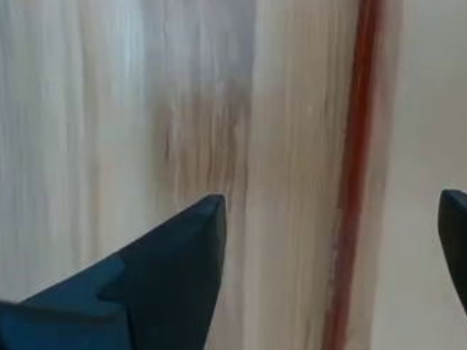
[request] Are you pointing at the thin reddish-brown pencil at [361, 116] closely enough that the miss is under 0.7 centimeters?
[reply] no
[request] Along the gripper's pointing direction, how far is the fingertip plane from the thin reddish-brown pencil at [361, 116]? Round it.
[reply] Looks like 4 centimeters.
